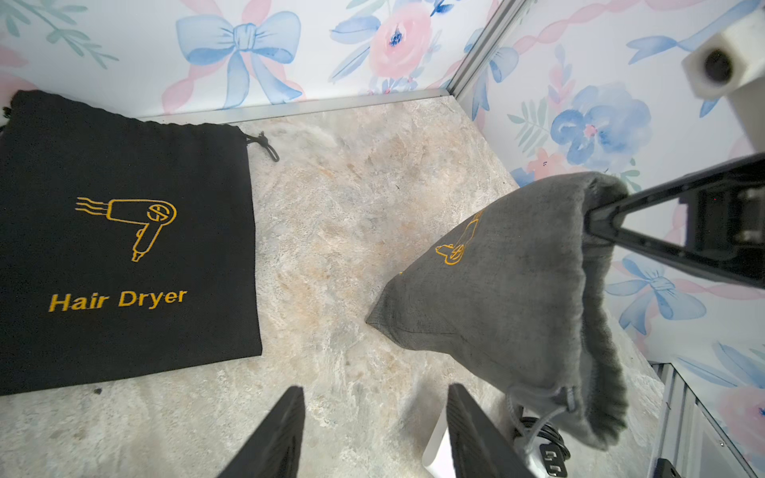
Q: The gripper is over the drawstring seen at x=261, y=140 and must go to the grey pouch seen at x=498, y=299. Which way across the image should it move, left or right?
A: Right
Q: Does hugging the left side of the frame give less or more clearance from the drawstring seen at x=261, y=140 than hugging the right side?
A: Less
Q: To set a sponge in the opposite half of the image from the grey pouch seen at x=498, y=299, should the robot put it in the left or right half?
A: Left
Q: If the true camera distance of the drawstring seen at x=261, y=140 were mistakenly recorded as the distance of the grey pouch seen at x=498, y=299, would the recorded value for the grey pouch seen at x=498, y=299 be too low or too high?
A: Too high
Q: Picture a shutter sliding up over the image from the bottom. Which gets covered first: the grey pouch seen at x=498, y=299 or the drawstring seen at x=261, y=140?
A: The grey pouch
